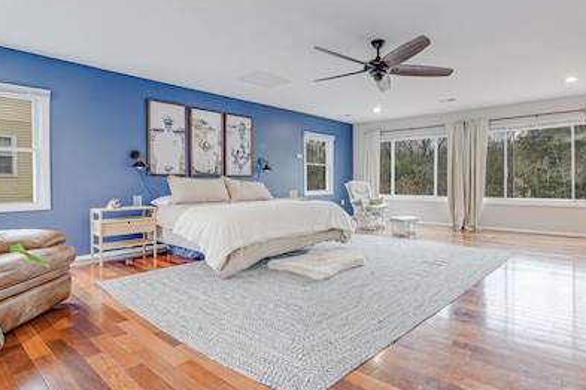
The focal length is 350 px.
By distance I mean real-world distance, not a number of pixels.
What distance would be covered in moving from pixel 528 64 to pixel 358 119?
4.25 meters

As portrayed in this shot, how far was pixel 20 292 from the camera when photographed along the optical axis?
270 centimetres

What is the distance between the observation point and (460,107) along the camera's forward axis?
6046 millimetres

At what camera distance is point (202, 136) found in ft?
18.9

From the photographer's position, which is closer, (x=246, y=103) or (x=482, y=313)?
(x=482, y=313)

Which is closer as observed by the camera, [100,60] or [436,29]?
[436,29]

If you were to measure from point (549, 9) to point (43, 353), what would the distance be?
13.5 ft

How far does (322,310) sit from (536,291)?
1.84 m

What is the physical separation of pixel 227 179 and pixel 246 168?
33.6 inches

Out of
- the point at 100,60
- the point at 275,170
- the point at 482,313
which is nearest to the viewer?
the point at 482,313

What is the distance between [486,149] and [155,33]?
5.50 meters

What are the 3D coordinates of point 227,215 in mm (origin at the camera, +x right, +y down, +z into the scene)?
(-580, 186, 3647)

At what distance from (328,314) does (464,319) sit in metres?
0.94

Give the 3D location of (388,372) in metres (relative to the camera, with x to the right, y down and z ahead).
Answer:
(0.49, 0.89, 1.74)

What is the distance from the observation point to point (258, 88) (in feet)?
17.7

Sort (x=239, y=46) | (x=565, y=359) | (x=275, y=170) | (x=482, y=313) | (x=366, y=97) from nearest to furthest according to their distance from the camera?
(x=565, y=359) < (x=482, y=313) < (x=239, y=46) < (x=366, y=97) < (x=275, y=170)

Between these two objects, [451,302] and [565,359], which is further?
[451,302]

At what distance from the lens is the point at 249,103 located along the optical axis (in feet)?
20.9

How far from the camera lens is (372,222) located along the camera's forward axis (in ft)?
22.7

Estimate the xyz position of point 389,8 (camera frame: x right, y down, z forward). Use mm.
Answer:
(786, -1494, 2655)

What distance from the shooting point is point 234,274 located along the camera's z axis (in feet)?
12.0

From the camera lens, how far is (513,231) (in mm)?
5785

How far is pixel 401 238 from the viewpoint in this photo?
549 centimetres
